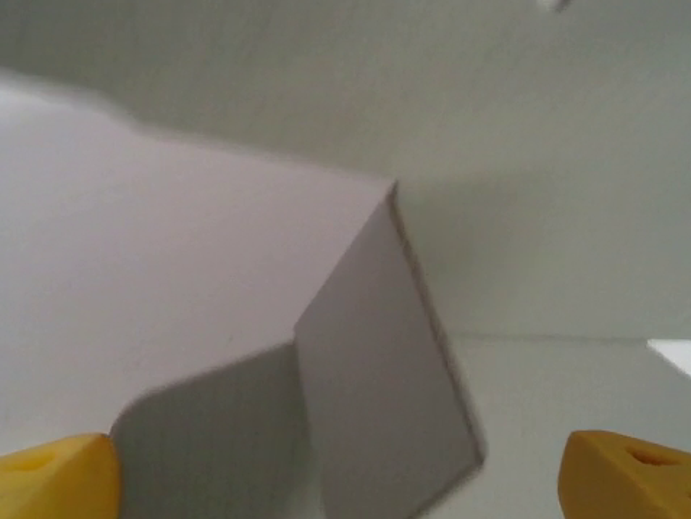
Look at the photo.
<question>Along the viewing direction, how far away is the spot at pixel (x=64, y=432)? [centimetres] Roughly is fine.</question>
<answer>Approximately 14 cm</answer>
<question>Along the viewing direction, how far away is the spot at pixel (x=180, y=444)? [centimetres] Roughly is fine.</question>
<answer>Approximately 15 cm</answer>
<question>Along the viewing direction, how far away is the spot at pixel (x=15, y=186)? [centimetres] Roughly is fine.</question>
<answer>Approximately 15 cm</answer>
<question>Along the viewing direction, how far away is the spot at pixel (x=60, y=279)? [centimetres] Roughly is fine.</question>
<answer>Approximately 15 cm</answer>
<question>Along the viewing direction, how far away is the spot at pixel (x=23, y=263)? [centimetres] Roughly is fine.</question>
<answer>Approximately 14 cm</answer>
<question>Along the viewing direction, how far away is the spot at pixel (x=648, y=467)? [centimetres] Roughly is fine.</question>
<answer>Approximately 8 cm</answer>
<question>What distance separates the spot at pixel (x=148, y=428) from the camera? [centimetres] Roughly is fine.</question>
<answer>Approximately 14 cm</answer>
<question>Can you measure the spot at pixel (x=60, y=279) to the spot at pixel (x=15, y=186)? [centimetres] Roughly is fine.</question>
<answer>Approximately 3 cm</answer>
